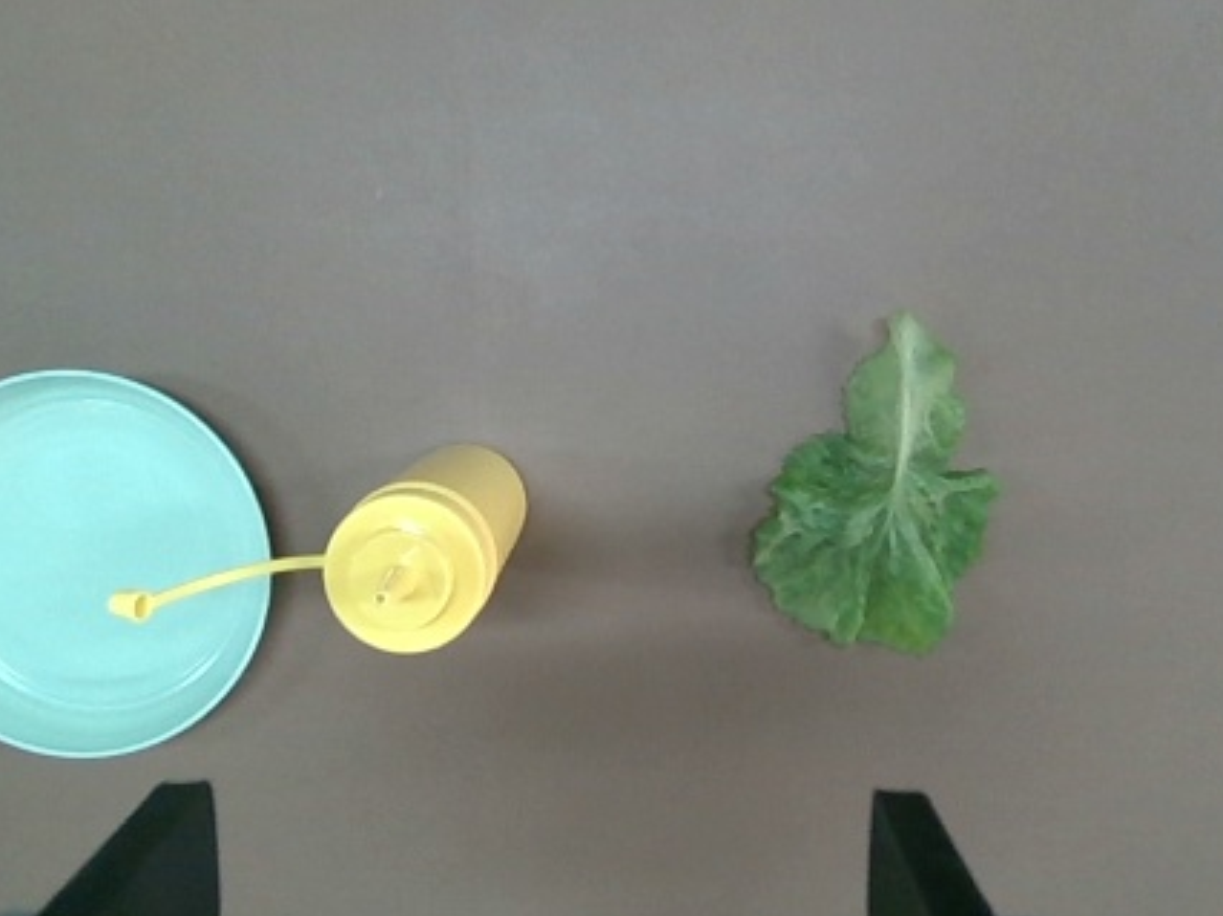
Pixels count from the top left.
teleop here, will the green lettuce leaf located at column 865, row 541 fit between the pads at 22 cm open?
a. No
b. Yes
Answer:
b
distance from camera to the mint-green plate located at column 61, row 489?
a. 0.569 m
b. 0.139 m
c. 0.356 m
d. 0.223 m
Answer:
a
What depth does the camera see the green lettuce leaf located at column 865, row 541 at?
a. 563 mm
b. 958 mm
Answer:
a
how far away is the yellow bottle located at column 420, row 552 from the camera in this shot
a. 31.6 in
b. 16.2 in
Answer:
b
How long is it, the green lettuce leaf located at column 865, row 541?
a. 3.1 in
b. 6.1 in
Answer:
b
